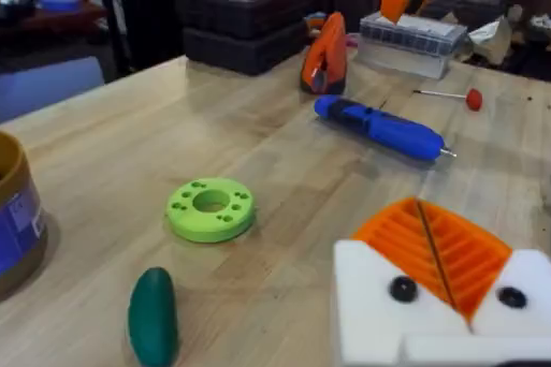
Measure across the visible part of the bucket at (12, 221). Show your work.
Real size ≈ 12.7 cm
Edges: (13, 137), (13, 289)
Apparent size = 289 - 137 = 152 px
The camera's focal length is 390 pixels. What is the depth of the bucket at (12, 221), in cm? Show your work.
Distance from the camera = focal length * real size / apparent size = 390 * 12.7 / 152 = 32.6 cm
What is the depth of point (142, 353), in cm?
27.3
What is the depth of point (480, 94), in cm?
70.8
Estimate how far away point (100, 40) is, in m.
2.36
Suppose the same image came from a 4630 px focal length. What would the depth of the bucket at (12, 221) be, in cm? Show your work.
Distance from the camera = focal length * real size / apparent size = 4630 * 12.7 / 152 = 386.8 cm
